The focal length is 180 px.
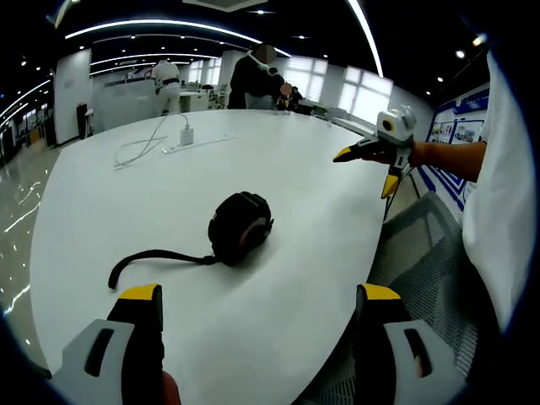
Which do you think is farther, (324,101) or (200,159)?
(324,101)

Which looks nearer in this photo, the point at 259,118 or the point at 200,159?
the point at 200,159

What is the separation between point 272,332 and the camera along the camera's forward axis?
165 mm

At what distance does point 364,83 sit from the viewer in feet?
12.648

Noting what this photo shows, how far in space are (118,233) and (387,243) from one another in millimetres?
545

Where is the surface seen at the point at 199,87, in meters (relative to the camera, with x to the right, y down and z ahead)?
(-1.966, -3.511, 4.227)

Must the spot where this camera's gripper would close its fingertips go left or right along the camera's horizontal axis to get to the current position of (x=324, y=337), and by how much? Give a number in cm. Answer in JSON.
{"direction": "right", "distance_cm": 6.8}

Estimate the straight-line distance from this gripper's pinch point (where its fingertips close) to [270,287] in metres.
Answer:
0.109

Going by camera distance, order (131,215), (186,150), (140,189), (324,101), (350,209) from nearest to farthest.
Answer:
(131,215) → (140,189) → (350,209) → (186,150) → (324,101)

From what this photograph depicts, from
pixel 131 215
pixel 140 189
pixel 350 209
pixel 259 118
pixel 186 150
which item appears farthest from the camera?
pixel 259 118

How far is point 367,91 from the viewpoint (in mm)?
3911

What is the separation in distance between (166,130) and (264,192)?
22.82 inches

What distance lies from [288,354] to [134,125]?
3.551 feet

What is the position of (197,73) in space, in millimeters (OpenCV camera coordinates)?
(-2476, -4806, 4899)

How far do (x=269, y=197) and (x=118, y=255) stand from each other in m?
0.305

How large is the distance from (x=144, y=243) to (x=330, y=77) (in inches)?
245.20

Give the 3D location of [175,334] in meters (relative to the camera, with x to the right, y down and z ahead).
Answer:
(-0.098, 0.140, 0.137)

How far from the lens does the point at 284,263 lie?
24.8cm

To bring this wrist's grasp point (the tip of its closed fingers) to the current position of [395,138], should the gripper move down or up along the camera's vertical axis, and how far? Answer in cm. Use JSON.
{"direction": "up", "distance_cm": 18.8}

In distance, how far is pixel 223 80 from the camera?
5.012 m

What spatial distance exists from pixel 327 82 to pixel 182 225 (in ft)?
20.120

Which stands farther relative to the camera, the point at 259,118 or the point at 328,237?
the point at 259,118

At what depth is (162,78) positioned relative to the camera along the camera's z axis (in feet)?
5.413

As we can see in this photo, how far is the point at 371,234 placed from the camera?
33.6cm

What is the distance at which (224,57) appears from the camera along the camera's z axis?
179.44 inches

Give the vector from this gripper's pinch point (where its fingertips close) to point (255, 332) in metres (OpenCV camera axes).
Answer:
(-0.015, 0.083, 0.046)

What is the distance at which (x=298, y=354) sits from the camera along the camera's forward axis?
5.66 inches
